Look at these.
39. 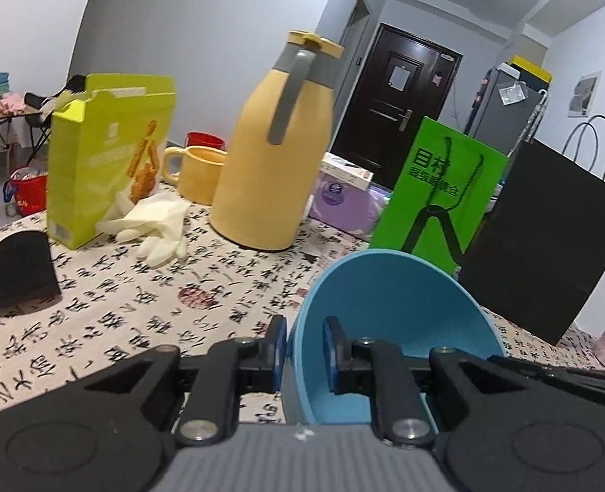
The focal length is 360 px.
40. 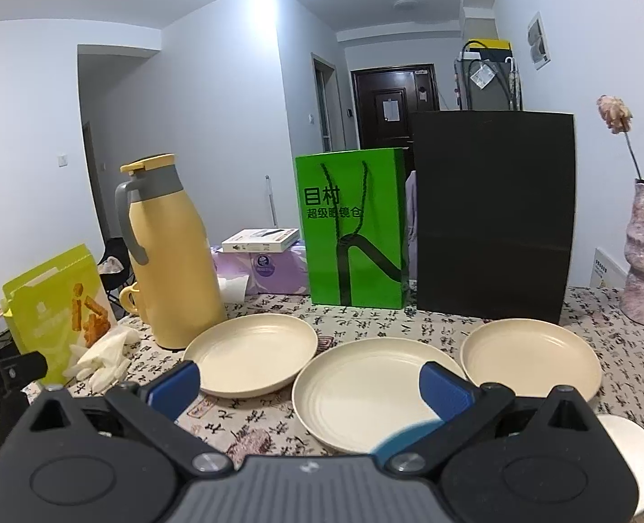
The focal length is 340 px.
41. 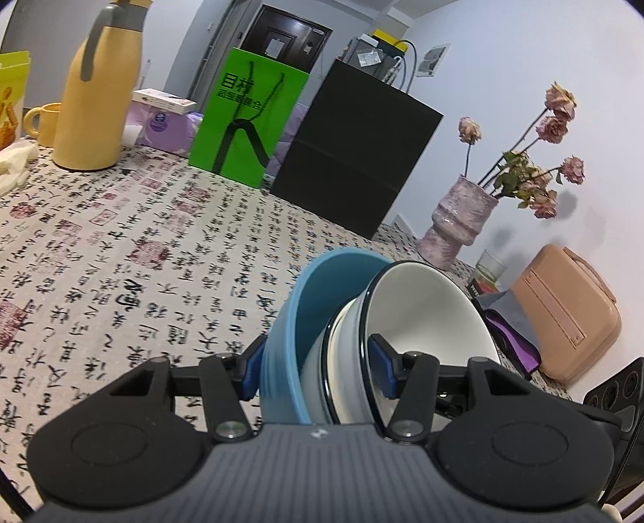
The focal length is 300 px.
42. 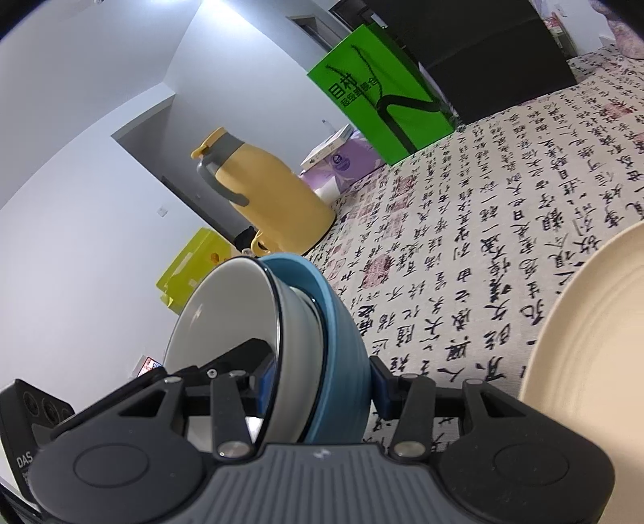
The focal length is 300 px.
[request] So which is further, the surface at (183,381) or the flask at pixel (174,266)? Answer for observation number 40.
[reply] The flask at pixel (174,266)
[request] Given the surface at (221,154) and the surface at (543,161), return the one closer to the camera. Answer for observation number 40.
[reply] The surface at (543,161)
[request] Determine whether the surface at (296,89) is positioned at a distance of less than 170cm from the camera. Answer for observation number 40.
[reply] No
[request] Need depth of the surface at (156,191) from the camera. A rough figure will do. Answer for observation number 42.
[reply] ~255cm
